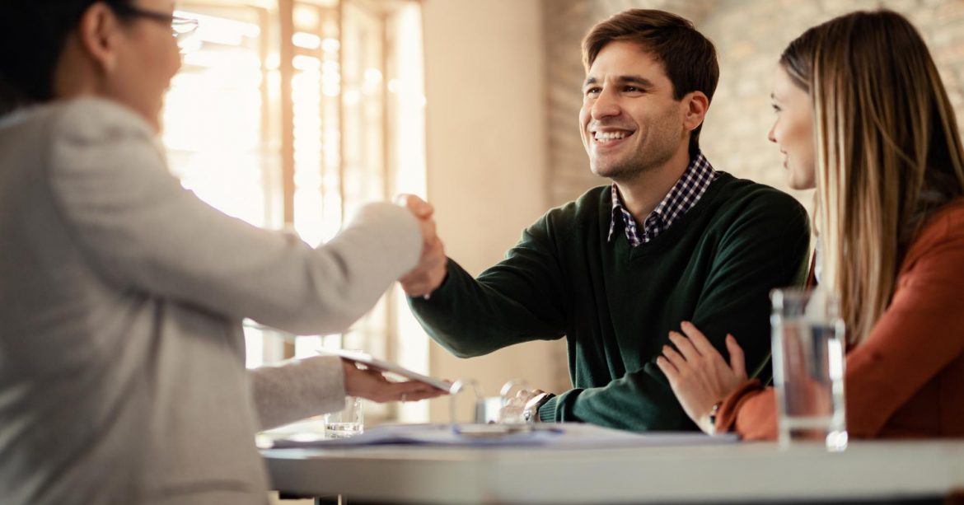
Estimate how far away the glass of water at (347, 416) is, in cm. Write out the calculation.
Edges: (347, 396), (347, 436)
Real size ≈ 4.5 cm
Size in pixels = 436 − 396 = 40 px
Focal length ≈ 1950 px
Depth = focal length × real size / size in pixels = 1950 × 4.5 / 40 = 219.4 cm
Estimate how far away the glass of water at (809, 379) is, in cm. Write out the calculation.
Edges: (806, 289), (810, 442)
Real size ≈ 13.7 cm
Size in pixels = √((810 − 806)² + (442 − 289)²) = 153 px
Depth = focal length × real size / size in pixels = 1950 × 13.7 / 153 = 174.6 cm
